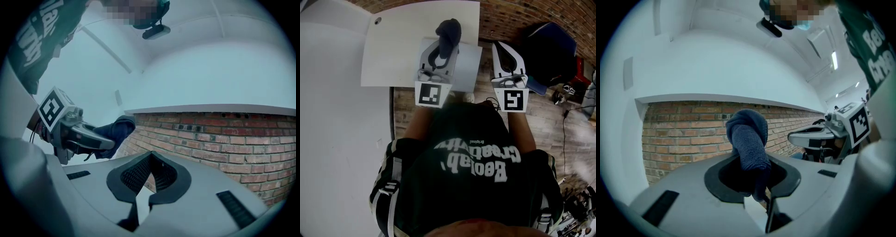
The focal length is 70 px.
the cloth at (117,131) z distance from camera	0.15 meters.
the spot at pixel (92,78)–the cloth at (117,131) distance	1.08 meters.
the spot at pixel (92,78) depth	0.73 meters.
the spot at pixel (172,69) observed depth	0.74 meters.
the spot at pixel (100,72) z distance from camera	0.80 meters.
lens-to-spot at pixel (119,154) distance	0.81 meters.
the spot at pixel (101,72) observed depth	0.80 meters.
